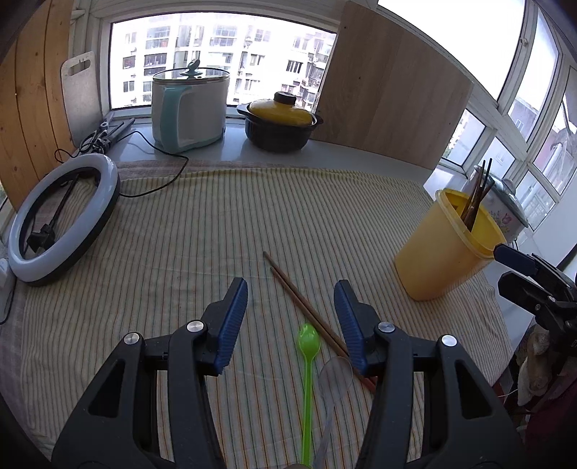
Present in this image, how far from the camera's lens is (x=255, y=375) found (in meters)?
0.179

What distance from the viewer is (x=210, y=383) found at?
16.2cm

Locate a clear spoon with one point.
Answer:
(334,382)

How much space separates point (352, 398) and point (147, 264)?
0.904 ft

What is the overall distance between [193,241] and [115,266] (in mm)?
110

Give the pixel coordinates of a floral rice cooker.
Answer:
(505, 213)

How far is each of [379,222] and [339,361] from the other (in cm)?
26.4

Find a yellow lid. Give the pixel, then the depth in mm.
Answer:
(280, 121), 413 mm

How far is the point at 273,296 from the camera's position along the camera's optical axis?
0.243 metres

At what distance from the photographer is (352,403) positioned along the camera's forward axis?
0.174m

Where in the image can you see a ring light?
(61, 213)

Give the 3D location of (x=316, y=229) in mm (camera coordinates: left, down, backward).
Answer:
(-42, 1, -333)

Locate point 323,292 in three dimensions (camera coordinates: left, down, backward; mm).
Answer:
(-42, 78, -263)

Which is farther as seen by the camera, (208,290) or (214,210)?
(214,210)

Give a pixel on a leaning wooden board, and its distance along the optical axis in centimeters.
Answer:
[390,90], 48.3 centimeters

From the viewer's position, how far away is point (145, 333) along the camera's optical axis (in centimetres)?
17.2

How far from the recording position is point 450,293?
310 mm

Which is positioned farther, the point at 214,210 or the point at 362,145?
the point at 362,145

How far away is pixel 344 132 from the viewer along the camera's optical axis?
0.567 meters

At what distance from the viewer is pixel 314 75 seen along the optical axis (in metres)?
0.524

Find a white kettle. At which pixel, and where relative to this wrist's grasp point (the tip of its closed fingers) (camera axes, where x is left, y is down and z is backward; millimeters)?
[189, 108], offset (174, -245, -192)

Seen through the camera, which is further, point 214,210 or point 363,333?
point 214,210

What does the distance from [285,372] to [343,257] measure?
0.582ft
